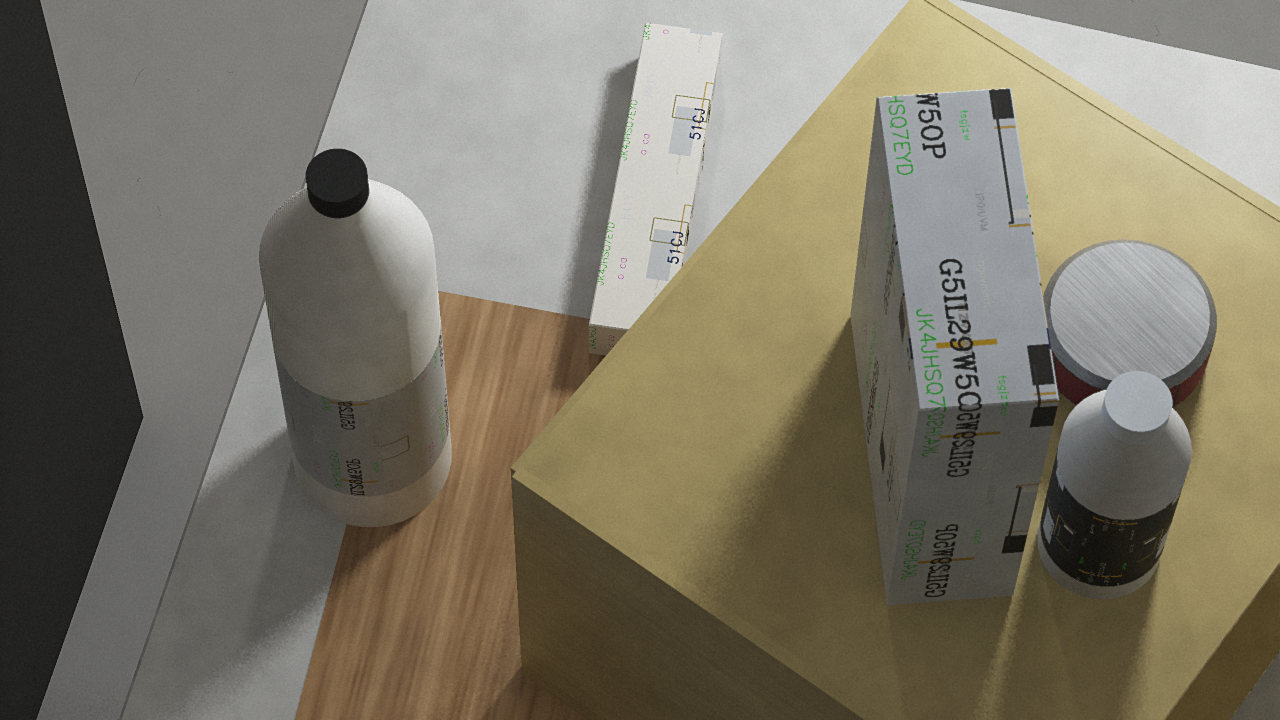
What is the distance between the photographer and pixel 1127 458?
1687 mm

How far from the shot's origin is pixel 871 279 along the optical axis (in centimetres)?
175.4

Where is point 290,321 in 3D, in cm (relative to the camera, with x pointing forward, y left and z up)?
(188.6, 17.4, 1.9)

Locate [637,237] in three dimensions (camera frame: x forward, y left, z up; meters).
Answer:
(2.126, 0.001, 0.069)

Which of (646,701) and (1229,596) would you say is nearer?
(1229,596)

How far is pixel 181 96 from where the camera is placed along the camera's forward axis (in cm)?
324.6

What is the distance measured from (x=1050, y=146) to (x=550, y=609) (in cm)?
34.6

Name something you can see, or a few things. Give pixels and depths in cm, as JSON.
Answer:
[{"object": "bottle", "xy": [358, 344], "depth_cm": 188.8}, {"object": "can", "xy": [1128, 319], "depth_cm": 182.3}]

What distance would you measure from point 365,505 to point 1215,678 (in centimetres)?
46.9

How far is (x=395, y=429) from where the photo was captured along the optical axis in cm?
198.3

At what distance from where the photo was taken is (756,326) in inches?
73.22

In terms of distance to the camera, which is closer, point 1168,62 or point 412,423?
point 412,423

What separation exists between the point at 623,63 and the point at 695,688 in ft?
1.572

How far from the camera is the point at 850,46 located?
7.305 feet

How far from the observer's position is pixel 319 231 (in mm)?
1844

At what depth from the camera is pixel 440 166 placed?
2187mm

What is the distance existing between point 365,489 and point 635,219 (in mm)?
228

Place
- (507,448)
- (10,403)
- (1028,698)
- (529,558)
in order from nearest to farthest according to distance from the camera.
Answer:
(1028,698) < (529,558) < (507,448) < (10,403)
